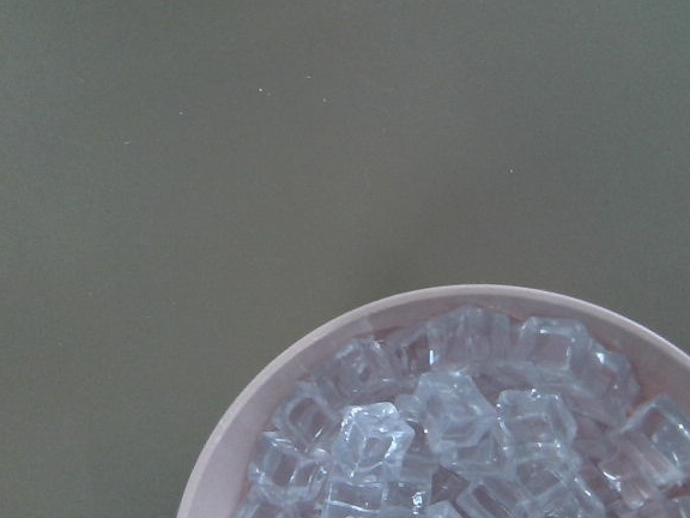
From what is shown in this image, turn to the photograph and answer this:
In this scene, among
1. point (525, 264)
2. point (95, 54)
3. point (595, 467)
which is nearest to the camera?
point (595, 467)

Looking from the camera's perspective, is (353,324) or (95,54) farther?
(95,54)

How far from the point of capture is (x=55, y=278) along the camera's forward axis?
290mm

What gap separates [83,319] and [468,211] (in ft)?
0.666

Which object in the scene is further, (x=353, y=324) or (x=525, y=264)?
(x=525, y=264)

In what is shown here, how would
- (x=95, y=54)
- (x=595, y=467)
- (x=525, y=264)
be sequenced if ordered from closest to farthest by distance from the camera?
1. (x=595, y=467)
2. (x=525, y=264)
3. (x=95, y=54)

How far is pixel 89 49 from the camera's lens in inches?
11.73

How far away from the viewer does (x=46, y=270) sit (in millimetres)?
291

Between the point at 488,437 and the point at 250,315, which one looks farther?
the point at 250,315

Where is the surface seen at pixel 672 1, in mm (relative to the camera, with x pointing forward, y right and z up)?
(270, 159, 125)

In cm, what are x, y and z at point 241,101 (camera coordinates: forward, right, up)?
(28.8, -5.3, 8.0)

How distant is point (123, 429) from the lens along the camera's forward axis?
0.281m

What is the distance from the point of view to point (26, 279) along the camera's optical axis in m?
0.292

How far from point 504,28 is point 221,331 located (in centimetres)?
20.6

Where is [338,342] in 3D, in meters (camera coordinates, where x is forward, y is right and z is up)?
(0.216, -0.003, -0.032)

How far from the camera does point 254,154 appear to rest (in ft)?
0.935

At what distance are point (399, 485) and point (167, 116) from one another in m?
0.211

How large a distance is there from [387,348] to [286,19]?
0.179 m

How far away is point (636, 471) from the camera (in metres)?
0.204

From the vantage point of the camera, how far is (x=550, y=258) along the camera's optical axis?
10.49 inches

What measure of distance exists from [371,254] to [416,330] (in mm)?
67

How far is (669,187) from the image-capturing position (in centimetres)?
26.3

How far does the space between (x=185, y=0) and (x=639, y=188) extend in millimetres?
247
